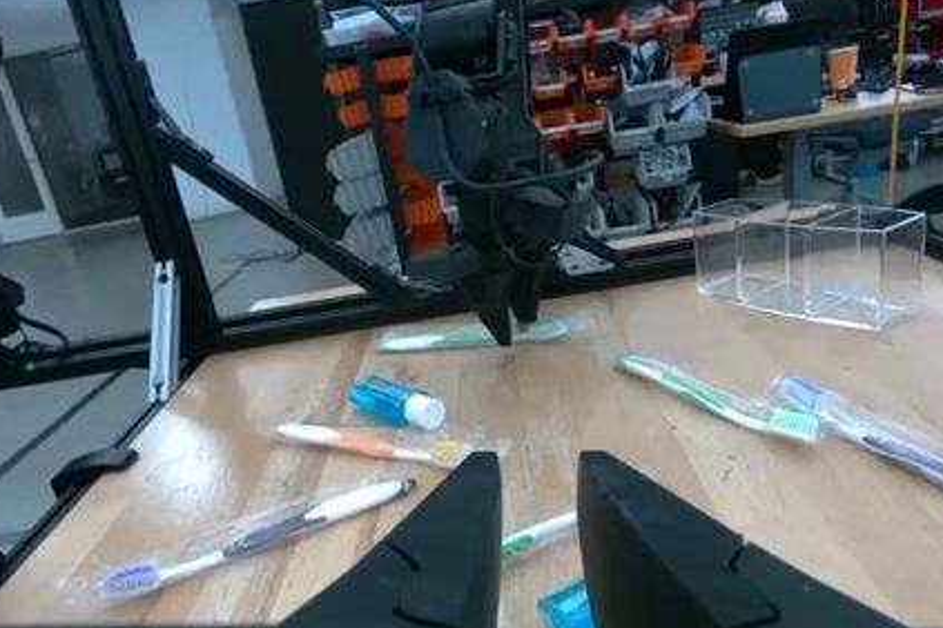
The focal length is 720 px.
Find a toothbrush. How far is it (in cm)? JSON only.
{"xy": [139, 577], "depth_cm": 39.7}
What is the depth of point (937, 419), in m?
0.416
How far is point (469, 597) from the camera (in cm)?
6.4
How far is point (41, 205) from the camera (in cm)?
469.2
